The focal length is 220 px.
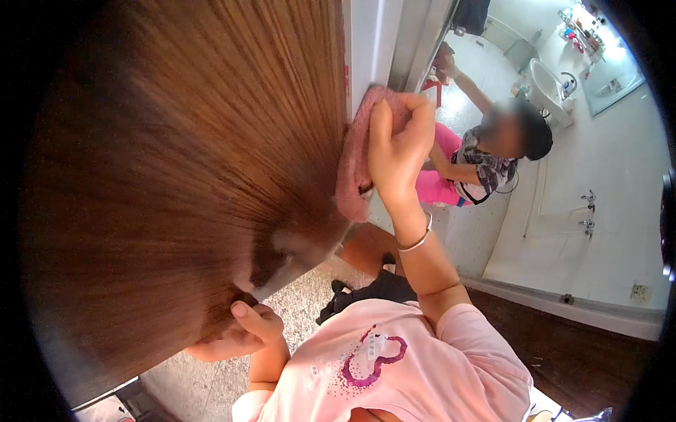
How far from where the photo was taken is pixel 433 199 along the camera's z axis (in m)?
1.288

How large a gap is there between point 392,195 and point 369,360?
20.2 cm

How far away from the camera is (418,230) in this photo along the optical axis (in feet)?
0.874

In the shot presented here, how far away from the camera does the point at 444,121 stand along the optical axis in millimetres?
1546

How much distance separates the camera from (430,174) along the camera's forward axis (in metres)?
1.161

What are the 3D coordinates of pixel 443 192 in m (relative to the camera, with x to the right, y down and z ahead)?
(0.577, -0.193, 1.206)

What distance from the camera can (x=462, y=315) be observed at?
237 mm

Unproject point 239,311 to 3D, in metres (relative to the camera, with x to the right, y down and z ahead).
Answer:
(-0.097, 0.079, 0.168)

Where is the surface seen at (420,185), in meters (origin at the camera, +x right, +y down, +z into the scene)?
(0.443, -0.233, 1.244)

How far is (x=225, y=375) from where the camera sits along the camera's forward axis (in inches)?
55.28

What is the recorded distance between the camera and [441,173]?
3.668 feet

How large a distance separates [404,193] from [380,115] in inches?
3.55

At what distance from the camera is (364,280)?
1466 millimetres

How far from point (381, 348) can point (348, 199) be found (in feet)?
0.656

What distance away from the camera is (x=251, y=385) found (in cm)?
31.0
